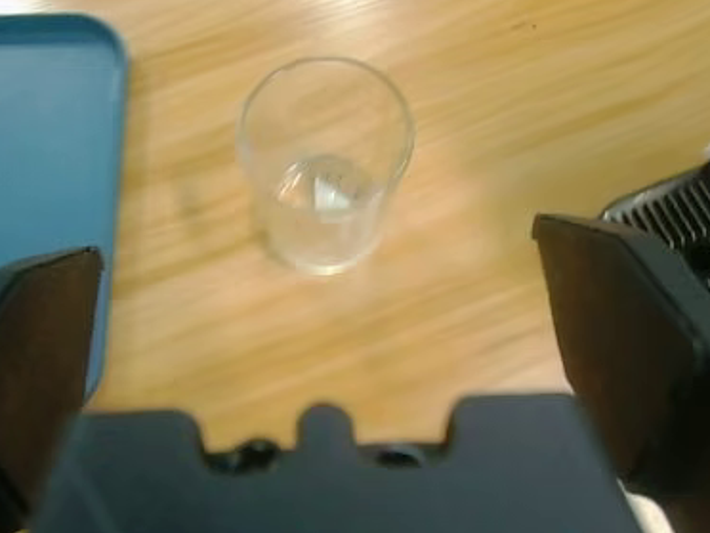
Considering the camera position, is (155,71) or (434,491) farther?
(155,71)

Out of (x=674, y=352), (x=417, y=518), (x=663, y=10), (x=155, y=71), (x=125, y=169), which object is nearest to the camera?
(x=417, y=518)

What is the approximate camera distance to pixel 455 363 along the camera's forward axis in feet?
0.933

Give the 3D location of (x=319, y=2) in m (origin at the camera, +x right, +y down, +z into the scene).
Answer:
(-0.022, -0.160, 0.352)

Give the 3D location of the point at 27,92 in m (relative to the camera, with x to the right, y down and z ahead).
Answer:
(-0.190, -0.101, 0.320)

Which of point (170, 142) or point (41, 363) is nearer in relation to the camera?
point (41, 363)

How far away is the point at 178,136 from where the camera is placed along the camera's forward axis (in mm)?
318

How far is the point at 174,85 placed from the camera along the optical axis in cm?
32.9

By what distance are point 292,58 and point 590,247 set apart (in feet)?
0.904

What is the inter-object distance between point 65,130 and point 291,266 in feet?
0.500

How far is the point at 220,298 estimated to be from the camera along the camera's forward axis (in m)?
0.288

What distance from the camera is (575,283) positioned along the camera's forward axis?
0.108m

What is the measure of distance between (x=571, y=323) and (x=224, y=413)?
7.86 inches

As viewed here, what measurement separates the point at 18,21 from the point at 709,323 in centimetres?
38.0

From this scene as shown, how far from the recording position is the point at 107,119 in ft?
1.039

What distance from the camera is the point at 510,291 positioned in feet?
0.980

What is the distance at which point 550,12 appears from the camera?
0.358 m

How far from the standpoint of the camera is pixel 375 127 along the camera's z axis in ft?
0.915

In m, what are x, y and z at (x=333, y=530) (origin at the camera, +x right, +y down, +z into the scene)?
(-0.002, 0.022, 0.047)

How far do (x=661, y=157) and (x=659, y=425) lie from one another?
0.289 meters

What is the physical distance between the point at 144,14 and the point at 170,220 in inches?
5.46

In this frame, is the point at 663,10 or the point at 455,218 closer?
the point at 455,218

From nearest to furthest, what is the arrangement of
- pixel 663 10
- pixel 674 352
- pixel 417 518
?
1. pixel 417 518
2. pixel 674 352
3. pixel 663 10
